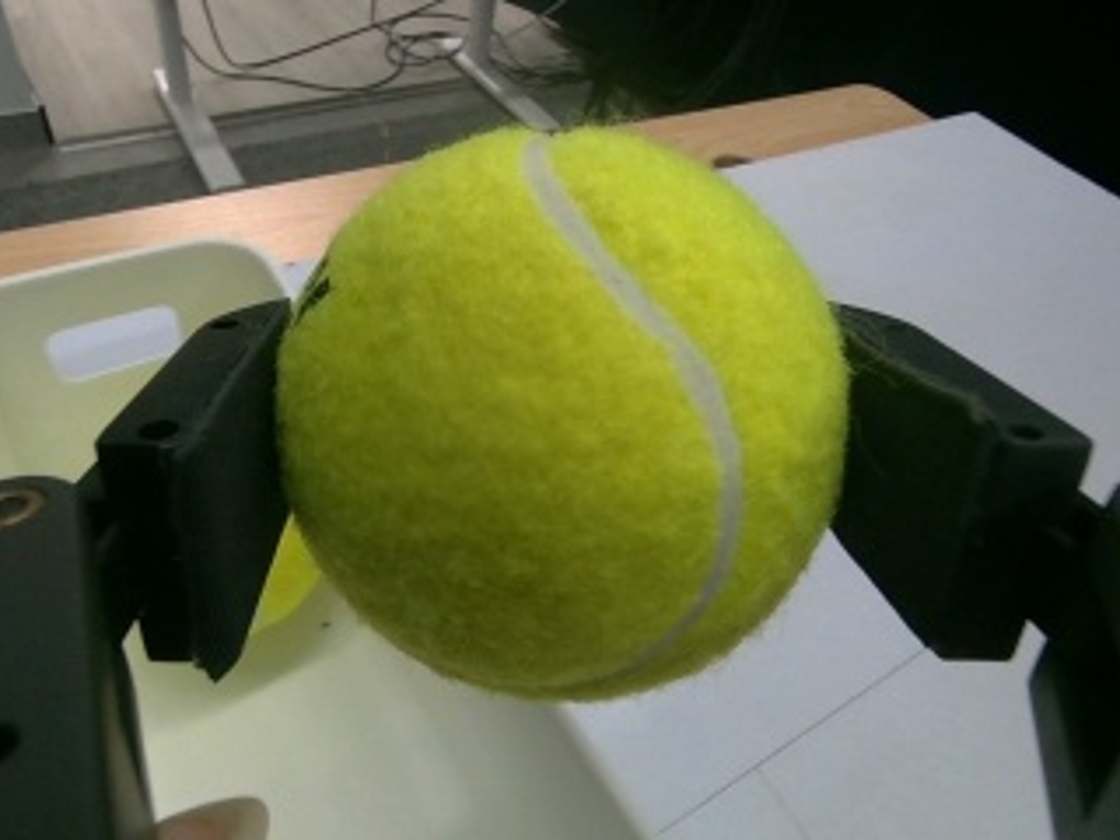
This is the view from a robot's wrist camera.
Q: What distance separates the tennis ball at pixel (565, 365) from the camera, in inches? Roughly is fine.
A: About 3 inches.
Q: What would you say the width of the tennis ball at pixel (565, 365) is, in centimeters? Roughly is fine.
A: It measures about 7 centimeters.
